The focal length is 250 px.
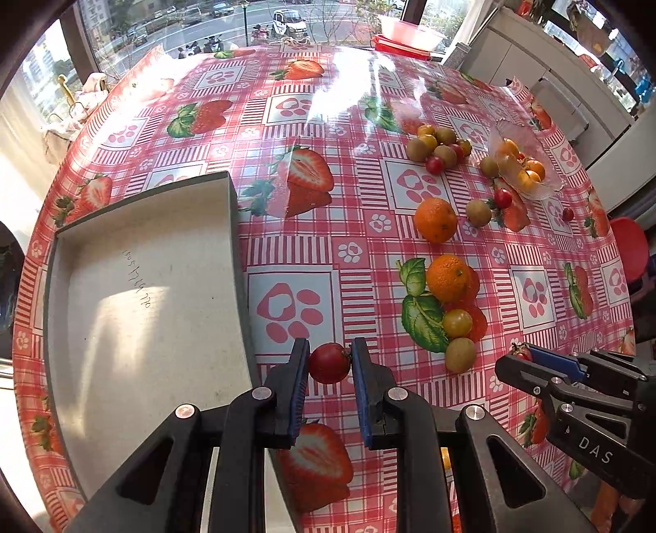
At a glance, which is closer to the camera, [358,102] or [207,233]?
[207,233]

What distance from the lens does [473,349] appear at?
0.17 metres

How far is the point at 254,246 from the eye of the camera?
0.644ft

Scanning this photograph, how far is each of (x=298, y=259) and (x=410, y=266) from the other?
9.2 cm

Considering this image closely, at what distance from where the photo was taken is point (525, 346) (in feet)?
0.46

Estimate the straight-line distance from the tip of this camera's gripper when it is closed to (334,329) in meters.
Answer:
0.05

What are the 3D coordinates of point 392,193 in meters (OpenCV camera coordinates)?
(0.059, -0.082, 0.225)

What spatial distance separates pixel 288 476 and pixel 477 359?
7.11 inches

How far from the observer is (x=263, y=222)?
0.667 ft

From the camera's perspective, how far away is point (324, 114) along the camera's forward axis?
25.4cm

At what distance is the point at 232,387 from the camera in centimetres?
15.7

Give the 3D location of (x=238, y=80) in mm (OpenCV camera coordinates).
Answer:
(-136, -297, 272)

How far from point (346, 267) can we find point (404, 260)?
4.9 centimetres

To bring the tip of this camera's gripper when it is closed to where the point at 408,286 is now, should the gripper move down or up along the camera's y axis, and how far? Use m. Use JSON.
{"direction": "up", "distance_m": 0.030}

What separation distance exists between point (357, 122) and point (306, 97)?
78 mm

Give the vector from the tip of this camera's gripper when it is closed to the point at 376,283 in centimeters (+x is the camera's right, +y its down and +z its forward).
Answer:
(3.7, -3.2, 6.6)

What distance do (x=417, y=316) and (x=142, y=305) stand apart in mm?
224

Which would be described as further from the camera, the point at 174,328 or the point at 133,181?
the point at 133,181

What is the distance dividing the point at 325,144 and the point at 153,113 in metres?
0.28

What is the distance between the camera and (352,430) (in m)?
0.16

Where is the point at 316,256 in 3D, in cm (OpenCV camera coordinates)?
(-1.1, -1.9, 19.8)

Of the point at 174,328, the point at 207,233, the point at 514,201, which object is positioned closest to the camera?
the point at 174,328

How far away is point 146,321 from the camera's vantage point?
0.16m

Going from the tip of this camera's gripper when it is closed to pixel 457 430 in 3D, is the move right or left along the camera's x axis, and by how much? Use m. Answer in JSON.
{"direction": "right", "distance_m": 0.040}

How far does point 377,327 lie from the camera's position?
0.18 meters

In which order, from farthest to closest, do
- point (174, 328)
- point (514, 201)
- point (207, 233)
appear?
1. point (514, 201)
2. point (207, 233)
3. point (174, 328)

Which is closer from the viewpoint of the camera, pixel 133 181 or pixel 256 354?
pixel 256 354
